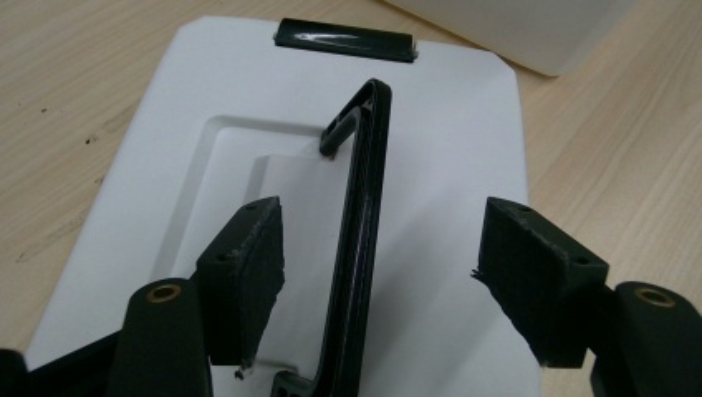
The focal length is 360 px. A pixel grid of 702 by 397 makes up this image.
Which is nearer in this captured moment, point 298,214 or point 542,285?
point 542,285

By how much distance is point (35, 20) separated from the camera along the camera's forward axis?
21.6cm

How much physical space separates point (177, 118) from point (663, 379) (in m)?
0.175

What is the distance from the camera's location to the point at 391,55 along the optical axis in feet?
0.574

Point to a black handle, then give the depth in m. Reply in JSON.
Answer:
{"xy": [361, 207], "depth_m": 0.099}

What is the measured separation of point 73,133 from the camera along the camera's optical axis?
18.6cm

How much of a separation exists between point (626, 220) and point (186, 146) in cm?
21.2

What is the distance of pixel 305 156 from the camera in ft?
0.520

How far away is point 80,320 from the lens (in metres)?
0.129

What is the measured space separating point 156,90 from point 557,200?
0.201 metres

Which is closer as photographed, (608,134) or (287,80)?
(287,80)

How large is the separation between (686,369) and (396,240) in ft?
0.330

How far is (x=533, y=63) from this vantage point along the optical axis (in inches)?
7.85

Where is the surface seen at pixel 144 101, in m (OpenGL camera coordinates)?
(-0.095, 0.045, -0.164)

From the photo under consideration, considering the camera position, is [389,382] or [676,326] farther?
[389,382]

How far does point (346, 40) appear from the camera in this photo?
0.176 metres

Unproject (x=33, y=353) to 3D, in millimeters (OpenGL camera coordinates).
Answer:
(-102, -50, -115)

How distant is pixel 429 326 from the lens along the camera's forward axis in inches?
5.35

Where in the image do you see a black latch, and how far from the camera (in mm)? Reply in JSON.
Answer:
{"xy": [343, 40], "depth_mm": 176}
